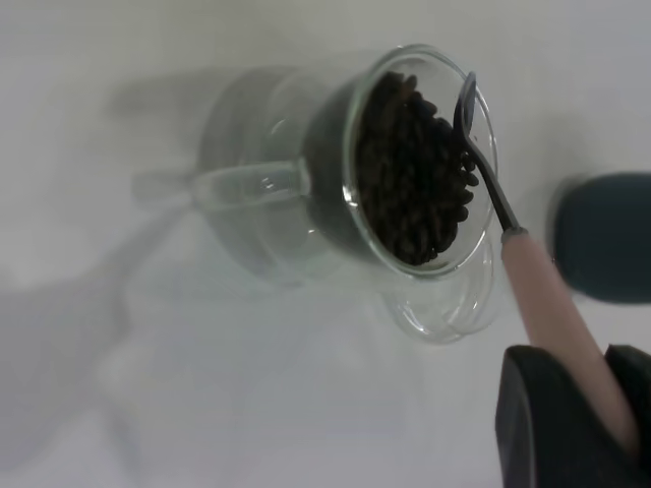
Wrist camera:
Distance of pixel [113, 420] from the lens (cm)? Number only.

24.5

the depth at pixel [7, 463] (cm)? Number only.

22.1

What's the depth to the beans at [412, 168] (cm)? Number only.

24.3

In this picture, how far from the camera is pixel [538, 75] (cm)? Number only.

45.3

